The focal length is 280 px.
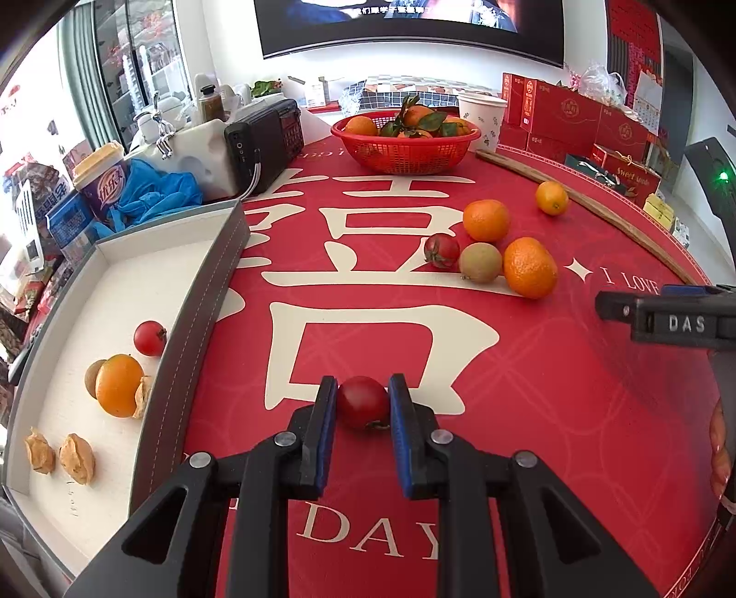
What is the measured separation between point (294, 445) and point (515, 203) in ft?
0.893

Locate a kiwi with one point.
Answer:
(481, 262)

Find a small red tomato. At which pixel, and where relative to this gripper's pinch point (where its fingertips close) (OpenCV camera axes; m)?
[362, 403], offset (0.001, -0.001, -0.025)

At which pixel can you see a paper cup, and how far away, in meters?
(483, 115), 0.273 meters

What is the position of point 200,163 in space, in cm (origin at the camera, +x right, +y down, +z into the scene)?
(-17.6, -16.6, 24.0)

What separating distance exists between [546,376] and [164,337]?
220 mm

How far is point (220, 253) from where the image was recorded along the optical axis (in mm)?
169

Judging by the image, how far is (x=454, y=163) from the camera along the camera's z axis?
0.260 meters

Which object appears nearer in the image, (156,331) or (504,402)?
(504,402)

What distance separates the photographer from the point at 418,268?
7.01 inches

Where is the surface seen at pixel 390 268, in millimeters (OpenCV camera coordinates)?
(19, -30, 180)

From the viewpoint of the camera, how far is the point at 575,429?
0.101 m

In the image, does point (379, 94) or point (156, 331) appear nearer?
point (156, 331)

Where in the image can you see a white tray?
[74,295]

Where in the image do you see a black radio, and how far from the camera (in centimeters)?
(267, 138), 25.5 centimeters

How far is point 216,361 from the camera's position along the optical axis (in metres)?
0.146

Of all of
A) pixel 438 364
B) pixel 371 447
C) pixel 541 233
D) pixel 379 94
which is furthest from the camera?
pixel 379 94

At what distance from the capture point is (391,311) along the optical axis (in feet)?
0.518

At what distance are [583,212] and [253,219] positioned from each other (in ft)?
1.129

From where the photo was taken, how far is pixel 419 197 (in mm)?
240

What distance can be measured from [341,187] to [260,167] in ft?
0.292

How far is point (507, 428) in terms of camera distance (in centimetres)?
10.9
